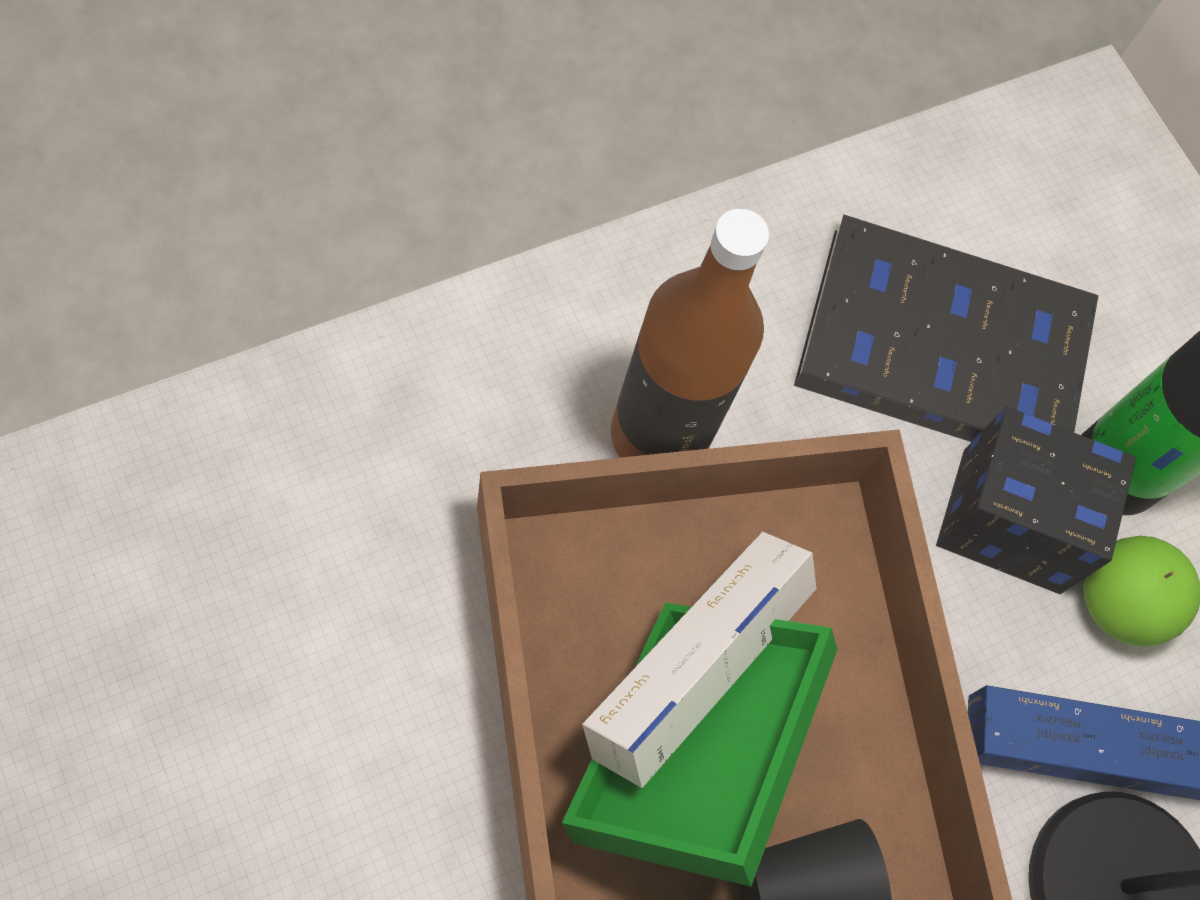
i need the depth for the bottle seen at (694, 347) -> 88.1cm
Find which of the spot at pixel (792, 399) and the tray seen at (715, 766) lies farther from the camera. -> The spot at pixel (792, 399)
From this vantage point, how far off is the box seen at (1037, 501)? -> 100.0cm
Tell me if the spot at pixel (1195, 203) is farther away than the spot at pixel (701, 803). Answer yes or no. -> Yes
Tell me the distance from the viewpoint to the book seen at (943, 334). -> 111.2cm
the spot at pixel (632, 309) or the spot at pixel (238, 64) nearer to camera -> The spot at pixel (632, 309)
